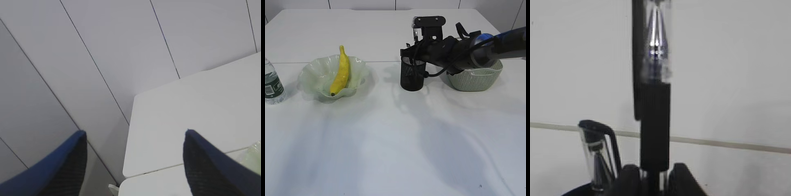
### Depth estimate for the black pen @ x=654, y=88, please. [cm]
10.4 cm, roughly.

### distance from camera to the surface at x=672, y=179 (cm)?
10.3 cm.

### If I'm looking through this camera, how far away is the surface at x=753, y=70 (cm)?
The depth is 36.0 cm.

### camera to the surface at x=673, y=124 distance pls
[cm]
Estimated at 31.0 cm.

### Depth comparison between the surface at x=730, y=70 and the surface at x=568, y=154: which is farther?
The surface at x=730, y=70 lies farther out.

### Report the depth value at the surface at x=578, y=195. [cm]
It's 14.5 cm away.

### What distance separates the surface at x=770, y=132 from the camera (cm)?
I'd say 29.9 cm.

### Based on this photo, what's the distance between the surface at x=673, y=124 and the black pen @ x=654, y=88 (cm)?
Straight line: 20.7 cm.

